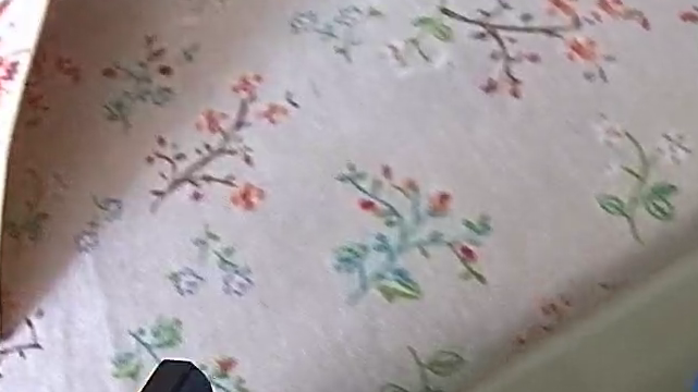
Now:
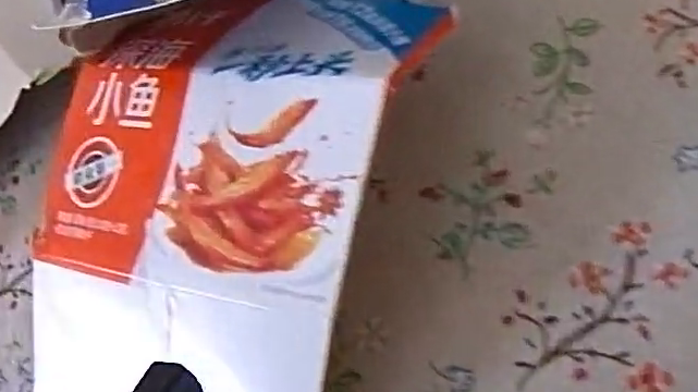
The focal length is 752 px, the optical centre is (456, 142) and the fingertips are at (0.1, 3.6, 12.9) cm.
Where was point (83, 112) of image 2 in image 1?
out of view
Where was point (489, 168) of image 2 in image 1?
[152, 48]
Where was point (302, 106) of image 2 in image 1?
[1, 5]
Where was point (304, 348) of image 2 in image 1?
out of view
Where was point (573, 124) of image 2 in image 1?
[218, 8]
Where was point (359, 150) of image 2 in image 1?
[32, 29]
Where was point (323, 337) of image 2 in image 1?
[2, 172]
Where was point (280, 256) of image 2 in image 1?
out of view
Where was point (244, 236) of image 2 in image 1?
out of view
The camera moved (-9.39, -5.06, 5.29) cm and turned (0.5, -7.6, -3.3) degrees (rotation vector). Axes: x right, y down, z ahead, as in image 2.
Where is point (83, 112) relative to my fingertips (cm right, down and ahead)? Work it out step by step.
Same point in image 1: out of view, so can't triangulate
Depth by eye ≈ 24.0 cm
Right of the camera ≈ -13.1 cm
Down from the camera ≈ -1.0 cm
From the fingertips = (right, down, depth) - fingertips = (-13.1, -1.0, 24.0) - (0.1, 3.6, 12.9) = (-13.2, -4.6, 11.1) cm
If I closed now, would that point be between the fingertips? no
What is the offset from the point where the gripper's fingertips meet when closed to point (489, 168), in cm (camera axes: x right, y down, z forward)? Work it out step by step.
Same point in image 1: (152, 48)
Lens distortion: too large to triangulate
Depth by eye ≈ 25.0 cm
Right of the camera = (x - centre x) · depth / focal length = (489 - 456) · 25.0 / 752 = 1.1 cm
Down from the camera = (y - centre y) · depth / focal length = (168 - 142) · 25.0 / 752 = 0.9 cm
From the fingertips = (right, down, depth) - fingertips = (1.1, 0.9, 25.0) - (0.1, 3.6, 12.9) = (1.0, -2.7, 12.1) cm
If I closed now, would that point be between the fingertips? no
